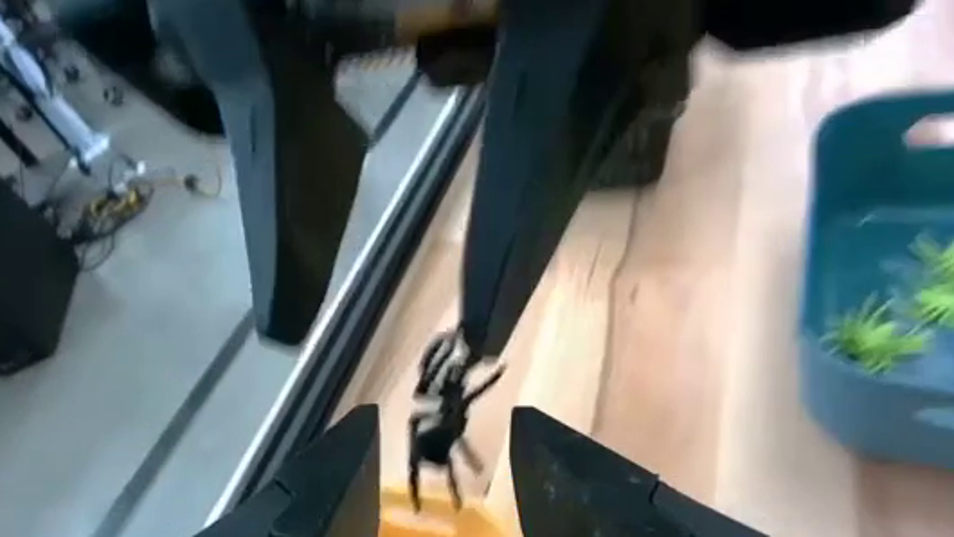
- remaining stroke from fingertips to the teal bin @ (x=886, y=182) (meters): 0.175
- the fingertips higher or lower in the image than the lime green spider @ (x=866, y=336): lower
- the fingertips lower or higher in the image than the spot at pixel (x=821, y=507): higher
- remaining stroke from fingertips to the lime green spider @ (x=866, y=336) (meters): 0.123
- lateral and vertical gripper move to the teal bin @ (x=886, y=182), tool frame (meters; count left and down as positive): (-0.214, -0.028)
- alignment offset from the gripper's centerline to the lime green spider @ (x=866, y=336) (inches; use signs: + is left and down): (-7.1, 1.1)
